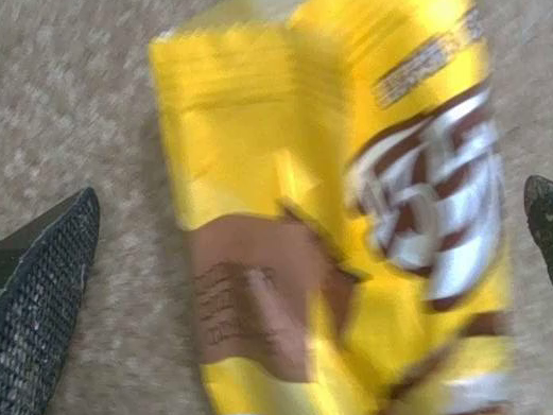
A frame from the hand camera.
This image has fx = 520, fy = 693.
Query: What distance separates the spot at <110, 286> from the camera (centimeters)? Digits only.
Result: 12.3
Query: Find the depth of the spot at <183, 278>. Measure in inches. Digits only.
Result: 5.2
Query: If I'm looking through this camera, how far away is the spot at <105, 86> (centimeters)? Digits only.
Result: 12.7
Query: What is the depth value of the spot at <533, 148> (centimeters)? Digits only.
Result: 21.8
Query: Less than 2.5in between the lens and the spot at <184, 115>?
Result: no
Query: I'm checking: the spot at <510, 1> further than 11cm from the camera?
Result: yes
